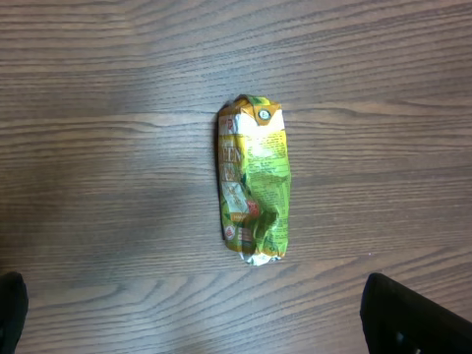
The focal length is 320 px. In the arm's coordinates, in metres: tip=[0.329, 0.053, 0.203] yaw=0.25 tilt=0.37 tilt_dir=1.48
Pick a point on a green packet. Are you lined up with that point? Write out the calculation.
Green packet: at (254, 168)
Going straight down, the gripper lands at: (160, 188)
Offset right in the picture ~ 0.074 m
Offset up in the picture ~ 0.023 m
Picture right, in the arm's axes = (cos(yaw), sin(yaw)) = (cos(0.25), sin(0.25)) = (0.969, 0.247)
Picture up, in the arm's axes = (-sin(yaw), cos(yaw)) = (-0.247, 0.969)
Move = offset right * picture right + offset up * picture up = 0.074 * (0.969, 0.247) + 0.023 * (-0.247, 0.969) = (0.066, 0.041) m
Goal = tip + move = (0.329, 0.053) + (0.066, 0.041) = (0.395, 0.094) m
Length of the move = sqrt(0.066**2 + 0.041**2) = 0.078 m
Lined up (within 0.02 m)? 0.078 >= 0.02, so no
